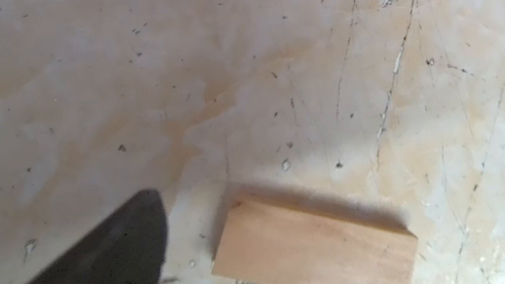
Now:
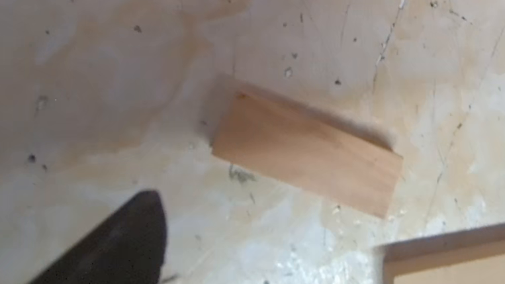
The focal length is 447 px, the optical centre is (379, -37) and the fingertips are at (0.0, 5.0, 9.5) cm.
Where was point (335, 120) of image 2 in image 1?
[341, 207]
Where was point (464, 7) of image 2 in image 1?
[462, 59]
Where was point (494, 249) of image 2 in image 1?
out of view
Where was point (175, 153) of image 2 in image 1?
[175, 275]
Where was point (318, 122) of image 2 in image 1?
[321, 216]
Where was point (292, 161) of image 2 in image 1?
[299, 264]
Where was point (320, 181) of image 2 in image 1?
[332, 281]
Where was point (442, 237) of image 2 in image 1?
out of view
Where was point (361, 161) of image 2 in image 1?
[372, 250]
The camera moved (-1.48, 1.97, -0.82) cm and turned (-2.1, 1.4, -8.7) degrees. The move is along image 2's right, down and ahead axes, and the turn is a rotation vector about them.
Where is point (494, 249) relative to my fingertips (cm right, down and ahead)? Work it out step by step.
Match in image 1: out of view, so can't triangulate
Estimated depth ≈ 20.4 cm
Right of the camera ≈ 5.3 cm
Down from the camera ≈ 12.2 cm
Offset = (right, down, depth) - fingertips = (5.3, 12.2, 20.4) - (0.0, 5.0, 9.5) = (5.3, 7.2, 10.9) cm
Between the fingers? no
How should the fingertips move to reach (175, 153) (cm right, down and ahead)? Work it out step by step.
Match in image 1: (175, 275)
Lens distortion: small, but non-square pixels can throw off triangulation
Estimated depth ≈ 17.7 cm
Right of the camera ≈ -8.1 cm
Down from the camera ≈ 7.1 cm
Offset = (right, down, depth) - fingertips = (-8.1, 7.1, 17.7) - (0.0, 5.0, 9.5) = (-8.1, 2.1, 8.2) cm
Between the fingers? no
